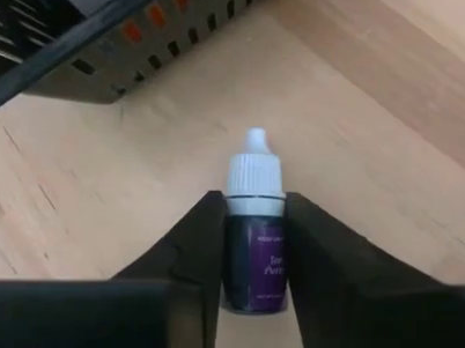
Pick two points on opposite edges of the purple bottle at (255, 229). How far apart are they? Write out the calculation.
Physical size ≈ 4.9 cm
Edges: (255, 128), (255, 313)
Size in pixels = 313 - 128 = 185 px
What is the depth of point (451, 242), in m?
0.10
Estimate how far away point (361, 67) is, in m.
0.11
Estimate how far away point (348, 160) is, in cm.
10.8
